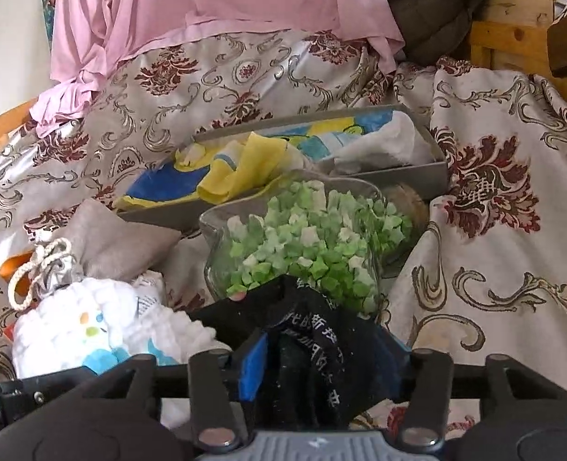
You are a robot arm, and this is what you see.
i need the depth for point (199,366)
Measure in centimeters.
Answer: About 8.3 centimeters.
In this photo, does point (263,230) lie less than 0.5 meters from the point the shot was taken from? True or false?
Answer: True.
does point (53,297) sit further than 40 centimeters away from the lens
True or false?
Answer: False.
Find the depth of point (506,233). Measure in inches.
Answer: About 9.4 inches.
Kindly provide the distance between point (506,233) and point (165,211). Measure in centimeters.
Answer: About 31.5 centimeters.
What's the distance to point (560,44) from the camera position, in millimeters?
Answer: About 310 millimeters.
